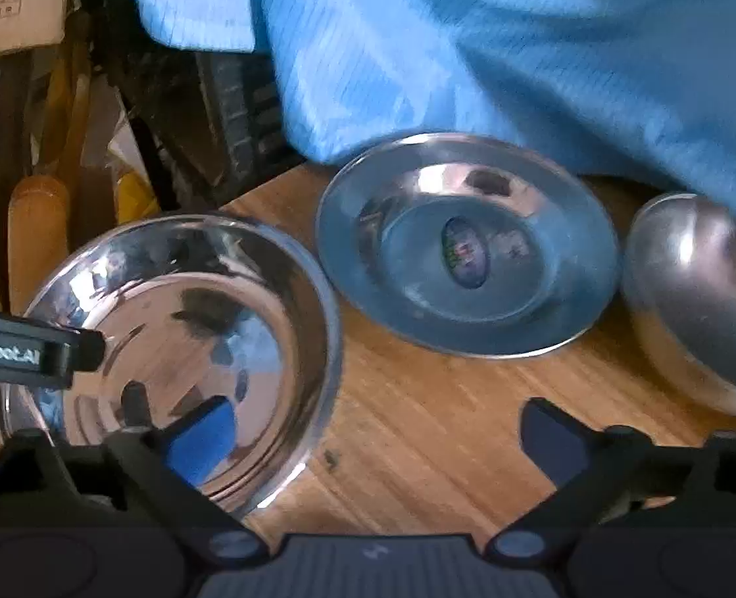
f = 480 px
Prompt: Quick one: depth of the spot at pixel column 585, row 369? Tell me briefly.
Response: Maybe 22.4 cm.

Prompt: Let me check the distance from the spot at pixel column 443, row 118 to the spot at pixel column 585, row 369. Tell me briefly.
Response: 18.8 cm

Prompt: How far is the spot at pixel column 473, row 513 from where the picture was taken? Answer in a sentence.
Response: The depth is 18.4 cm.

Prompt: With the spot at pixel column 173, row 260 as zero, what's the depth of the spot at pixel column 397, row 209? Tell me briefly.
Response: Estimated 4.1 cm.

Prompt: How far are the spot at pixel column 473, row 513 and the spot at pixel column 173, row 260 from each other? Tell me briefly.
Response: 18.8 cm

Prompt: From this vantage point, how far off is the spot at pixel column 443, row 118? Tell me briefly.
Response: 31.2 cm or so.

